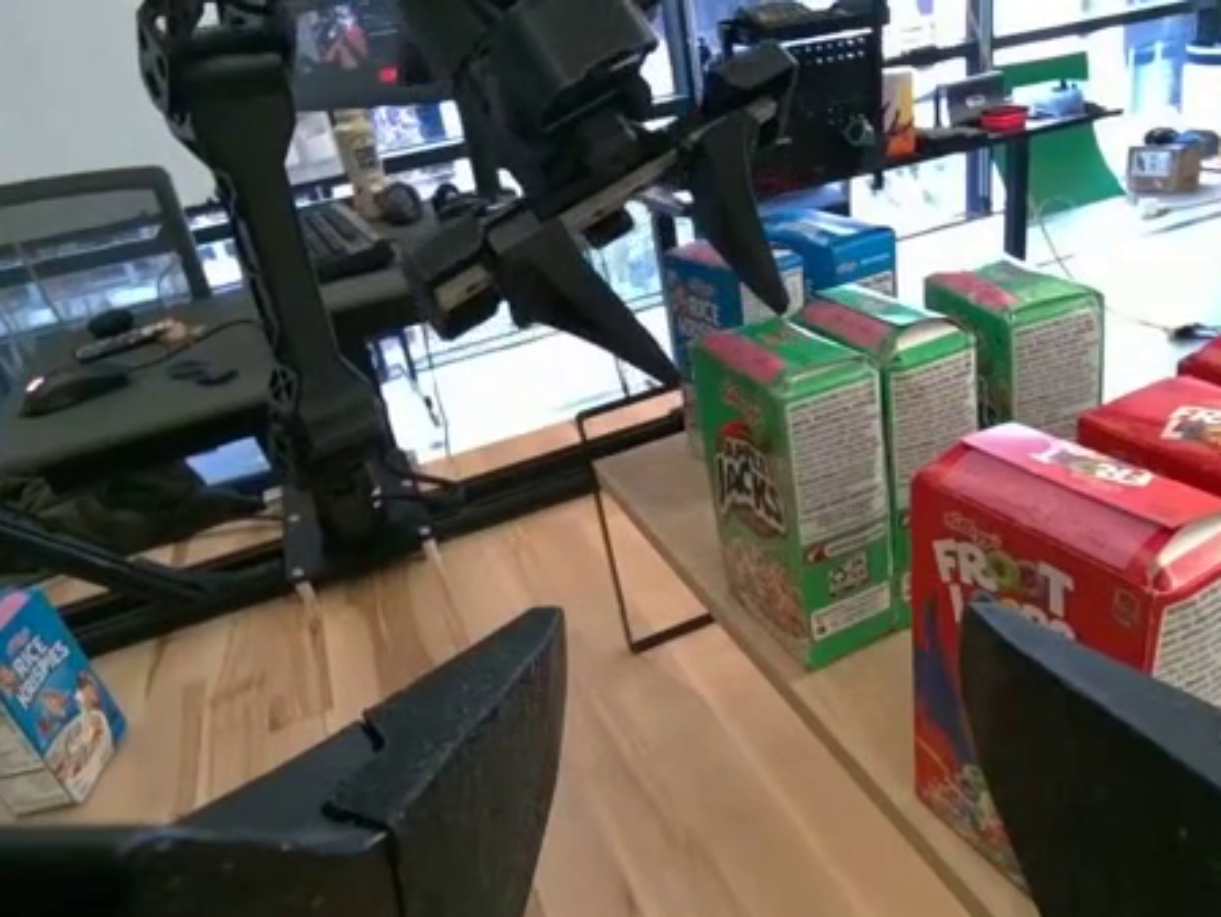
> Roughly how long would you say the green box at column 790, row 405 is (centimetres)? Leave out the unit.
13.6
> Which one is more distant from the lens: the green box at column 790, row 405 or the red box at column 1097, row 543?
green box
